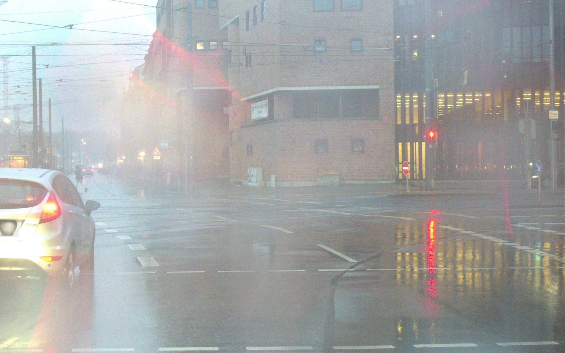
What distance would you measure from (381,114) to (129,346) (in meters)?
61.2

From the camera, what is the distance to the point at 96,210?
10.9 m

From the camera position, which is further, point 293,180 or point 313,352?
point 293,180

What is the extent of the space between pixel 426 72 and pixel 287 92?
31.0 ft

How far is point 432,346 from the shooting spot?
27.2ft

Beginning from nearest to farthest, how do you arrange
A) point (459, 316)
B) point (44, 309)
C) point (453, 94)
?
point (459, 316)
point (44, 309)
point (453, 94)

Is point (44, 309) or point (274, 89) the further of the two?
point (274, 89)

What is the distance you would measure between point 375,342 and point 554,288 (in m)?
35.3

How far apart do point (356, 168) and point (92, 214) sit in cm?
5603

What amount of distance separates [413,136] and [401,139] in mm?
925

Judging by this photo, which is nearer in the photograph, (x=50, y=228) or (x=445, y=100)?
(x=50, y=228)

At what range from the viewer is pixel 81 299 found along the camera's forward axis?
10.8 meters

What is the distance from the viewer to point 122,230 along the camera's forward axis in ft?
35.6

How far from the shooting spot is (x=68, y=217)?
10954 millimetres

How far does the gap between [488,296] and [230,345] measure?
116 ft

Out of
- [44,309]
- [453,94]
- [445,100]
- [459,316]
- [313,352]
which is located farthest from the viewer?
[453,94]

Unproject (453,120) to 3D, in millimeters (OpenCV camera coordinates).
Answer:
(11170, -3383, 65070)

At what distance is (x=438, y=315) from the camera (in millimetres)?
10004

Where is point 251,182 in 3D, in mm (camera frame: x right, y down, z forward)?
(-2228, 735, 77947)

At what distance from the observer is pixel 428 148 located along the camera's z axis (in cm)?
6585

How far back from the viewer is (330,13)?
218ft

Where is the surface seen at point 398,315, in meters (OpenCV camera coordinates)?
(1.15, 1.38, 9.85)

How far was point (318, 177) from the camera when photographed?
2626 inches
